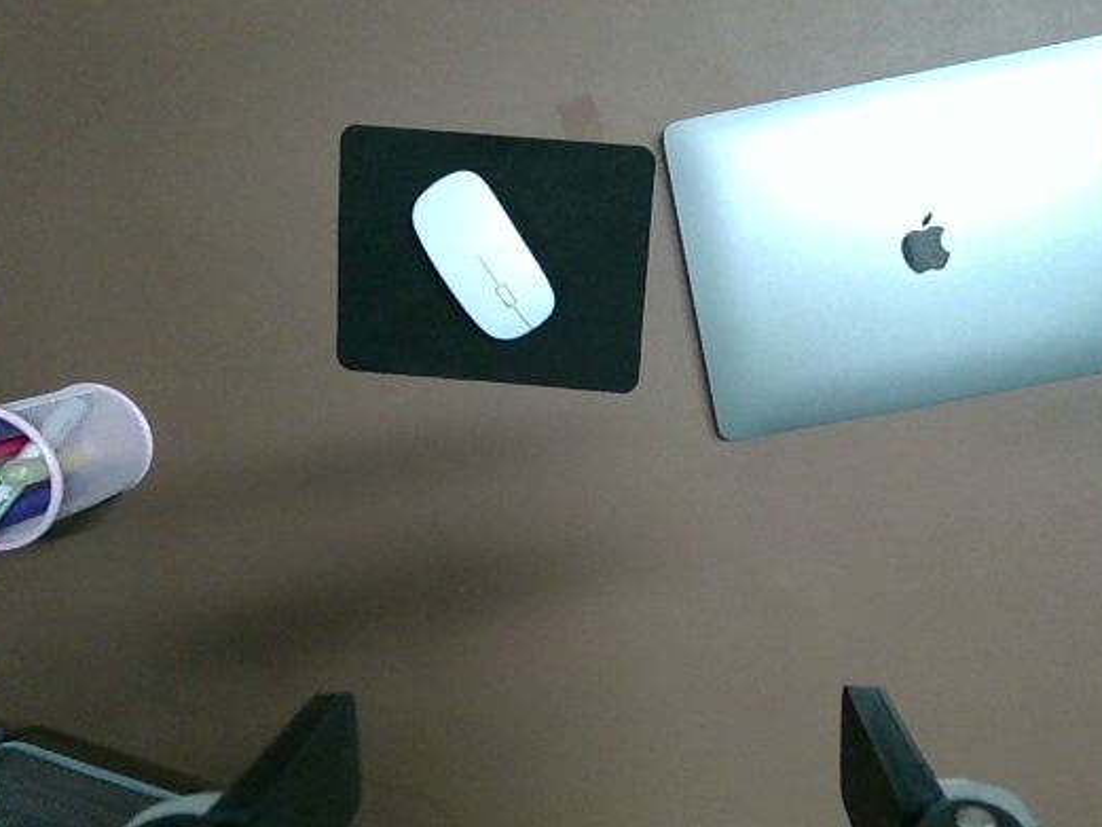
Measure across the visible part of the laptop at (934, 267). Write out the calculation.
True size ≈ 21.0 cm
Edges: (899, 77), (959, 397)
Apparent size = √((959 - 899)² + (397 - 77)²) = 326 px
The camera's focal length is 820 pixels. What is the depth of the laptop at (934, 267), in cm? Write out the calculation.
Depth = focal length · true size / apparent size = 820 · 21.0 / 326 = 52.8 cm
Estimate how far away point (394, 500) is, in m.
0.577
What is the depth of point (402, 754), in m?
0.612
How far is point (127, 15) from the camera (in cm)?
52.5
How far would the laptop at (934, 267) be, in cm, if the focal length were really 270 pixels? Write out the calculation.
Depth = focal length · true size / apparent size = 270 · 21.0 / 326 = 17.4 cm
